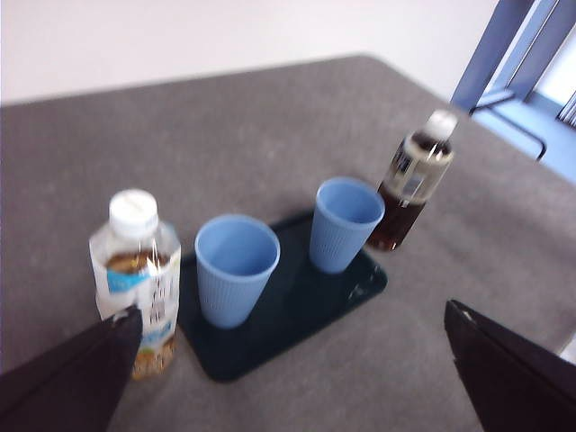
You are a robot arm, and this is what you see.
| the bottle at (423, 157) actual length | 21.5 centimeters |
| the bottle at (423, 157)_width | 6.5 centimeters |
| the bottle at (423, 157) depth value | 50.2 centimeters |
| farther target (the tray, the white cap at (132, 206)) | the tray |
